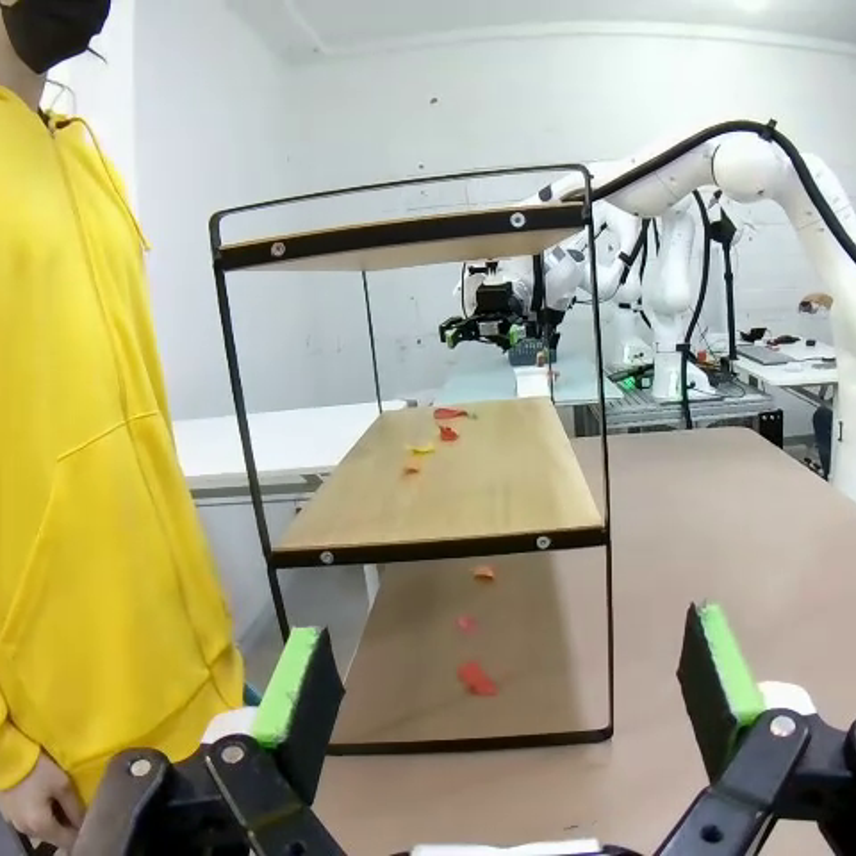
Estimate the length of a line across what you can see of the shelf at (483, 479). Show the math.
Actual size ≈ 19.6 cm
Edge pixels: (316, 493), (581, 471)
Apparent size = √((581 − 316)² + (493 − 471)²) = 266 px
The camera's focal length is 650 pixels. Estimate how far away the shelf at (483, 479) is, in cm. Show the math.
Distance from the camera = focal length × actual size ÷ apparent size = 650 × 19.6 ÷ 266 = 47.9 cm
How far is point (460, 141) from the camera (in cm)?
345.4
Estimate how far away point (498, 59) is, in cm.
332.8
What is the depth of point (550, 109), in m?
3.39
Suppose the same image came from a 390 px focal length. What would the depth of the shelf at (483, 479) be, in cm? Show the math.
Distance from the camera = focal length × actual size ÷ apparent size = 390 × 19.6 ÷ 266 = 28.7 cm
